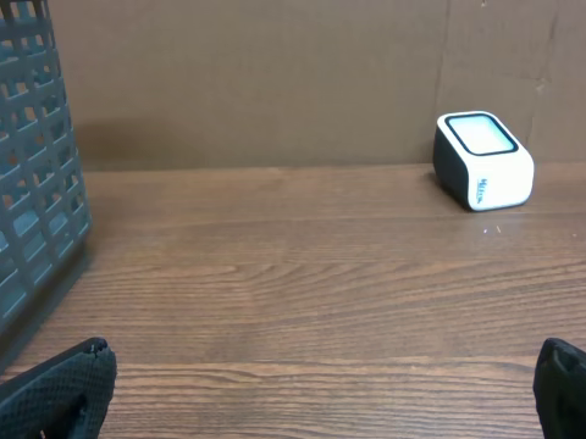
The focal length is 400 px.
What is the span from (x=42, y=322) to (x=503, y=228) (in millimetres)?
471

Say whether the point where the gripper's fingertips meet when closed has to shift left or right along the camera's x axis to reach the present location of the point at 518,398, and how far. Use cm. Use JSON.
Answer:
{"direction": "right", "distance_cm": 14.8}

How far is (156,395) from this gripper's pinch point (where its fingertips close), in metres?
0.232

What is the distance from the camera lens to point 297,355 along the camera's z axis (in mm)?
305

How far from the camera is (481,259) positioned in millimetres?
391

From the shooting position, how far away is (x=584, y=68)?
1.719 feet

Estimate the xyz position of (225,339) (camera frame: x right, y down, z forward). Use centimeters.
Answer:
(-5.4, 9.7, 32.4)

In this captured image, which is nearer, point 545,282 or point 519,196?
point 545,282

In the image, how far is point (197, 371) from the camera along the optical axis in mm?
298

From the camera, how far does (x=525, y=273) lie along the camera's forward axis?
367mm

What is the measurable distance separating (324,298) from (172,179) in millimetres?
349

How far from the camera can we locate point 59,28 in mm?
577

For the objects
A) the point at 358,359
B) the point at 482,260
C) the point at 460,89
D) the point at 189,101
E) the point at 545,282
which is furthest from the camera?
the point at 189,101

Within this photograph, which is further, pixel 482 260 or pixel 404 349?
pixel 482 260

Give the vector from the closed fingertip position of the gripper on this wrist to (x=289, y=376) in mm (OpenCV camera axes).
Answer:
(-7, 80, 194)

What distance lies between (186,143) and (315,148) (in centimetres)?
20.7

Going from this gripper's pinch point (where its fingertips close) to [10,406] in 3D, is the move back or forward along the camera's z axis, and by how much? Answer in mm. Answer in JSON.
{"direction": "back", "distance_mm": 28}

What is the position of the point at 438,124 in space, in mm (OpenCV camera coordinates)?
(189, -122, 501)

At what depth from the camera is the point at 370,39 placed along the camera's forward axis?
0.537 meters

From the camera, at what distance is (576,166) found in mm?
566

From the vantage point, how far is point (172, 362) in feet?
1.007

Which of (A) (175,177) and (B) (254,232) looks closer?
(B) (254,232)

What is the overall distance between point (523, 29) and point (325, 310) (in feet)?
1.527

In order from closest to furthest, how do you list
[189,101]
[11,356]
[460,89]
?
[11,356] < [460,89] < [189,101]

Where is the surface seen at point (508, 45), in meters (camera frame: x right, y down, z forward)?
(0.294, -0.238, 0.520)

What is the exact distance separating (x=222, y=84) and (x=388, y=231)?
33.3cm

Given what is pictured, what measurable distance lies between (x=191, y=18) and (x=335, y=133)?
25.6 centimetres
